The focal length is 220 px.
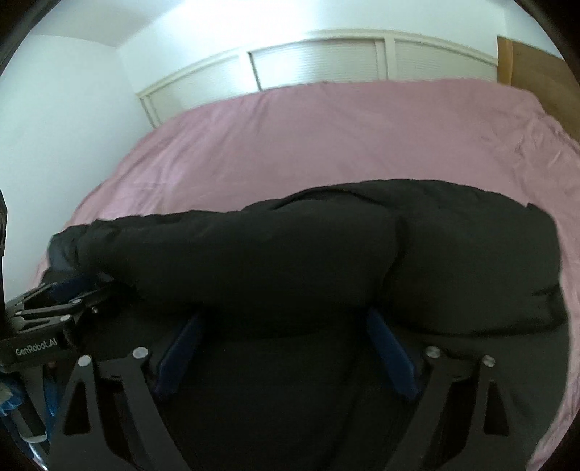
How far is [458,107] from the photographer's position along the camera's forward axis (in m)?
0.458

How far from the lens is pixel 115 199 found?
1.696 feet

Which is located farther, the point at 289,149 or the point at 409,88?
the point at 409,88

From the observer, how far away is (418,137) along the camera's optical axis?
413 millimetres

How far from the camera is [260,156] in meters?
0.492

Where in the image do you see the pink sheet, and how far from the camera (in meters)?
(326, 134), 0.493 meters

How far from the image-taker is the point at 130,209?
0.465m

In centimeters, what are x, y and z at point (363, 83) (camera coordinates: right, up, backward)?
(29.7, 64.6, -68.9)

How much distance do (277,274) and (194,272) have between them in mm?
44

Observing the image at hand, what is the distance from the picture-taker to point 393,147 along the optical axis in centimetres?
40.7

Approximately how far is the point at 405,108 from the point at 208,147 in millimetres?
603

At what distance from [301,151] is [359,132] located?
0.508 ft

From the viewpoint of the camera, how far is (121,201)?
50.3 cm

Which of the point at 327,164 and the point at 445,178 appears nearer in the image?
the point at 445,178

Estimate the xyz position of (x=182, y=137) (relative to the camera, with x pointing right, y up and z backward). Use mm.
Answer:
(-410, 411, -713)

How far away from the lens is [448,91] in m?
0.510

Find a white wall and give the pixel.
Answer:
(65,120)

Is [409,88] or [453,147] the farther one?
[409,88]

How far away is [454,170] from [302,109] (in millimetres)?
494
